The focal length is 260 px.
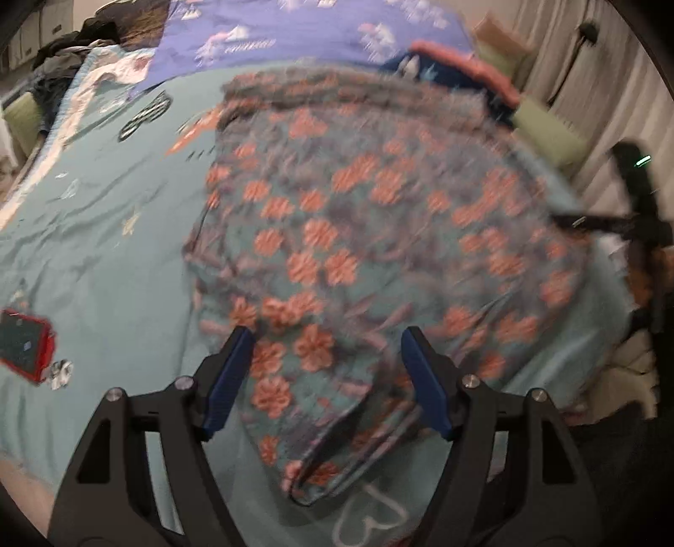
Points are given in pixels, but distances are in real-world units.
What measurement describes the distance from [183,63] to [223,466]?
103.6 cm

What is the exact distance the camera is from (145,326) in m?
0.14

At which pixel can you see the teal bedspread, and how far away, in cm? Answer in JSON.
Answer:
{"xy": [105, 252], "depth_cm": 20.3}

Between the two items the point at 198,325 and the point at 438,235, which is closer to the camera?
the point at 198,325

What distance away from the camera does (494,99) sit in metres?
0.40

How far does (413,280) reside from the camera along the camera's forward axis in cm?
14.1

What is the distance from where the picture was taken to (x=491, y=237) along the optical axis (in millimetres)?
166

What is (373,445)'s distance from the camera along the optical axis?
3.72 inches

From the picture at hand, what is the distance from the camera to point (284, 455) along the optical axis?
0.09 m

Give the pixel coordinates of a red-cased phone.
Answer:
(25,341)

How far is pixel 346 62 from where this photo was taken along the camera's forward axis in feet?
2.09

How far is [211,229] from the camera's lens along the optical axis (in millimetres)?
163

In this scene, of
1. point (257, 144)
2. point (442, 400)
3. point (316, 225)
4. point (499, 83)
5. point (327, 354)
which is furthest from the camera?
point (499, 83)

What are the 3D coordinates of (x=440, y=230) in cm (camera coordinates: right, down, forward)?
(7.8, -2.4, 16.3)

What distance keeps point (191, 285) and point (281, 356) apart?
0.07 metres

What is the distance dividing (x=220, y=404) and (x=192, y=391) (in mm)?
11

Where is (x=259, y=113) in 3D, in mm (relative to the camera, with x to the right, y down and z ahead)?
(-75, -173, 252)

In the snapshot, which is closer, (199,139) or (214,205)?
(214,205)

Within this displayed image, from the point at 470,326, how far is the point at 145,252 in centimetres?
24.4
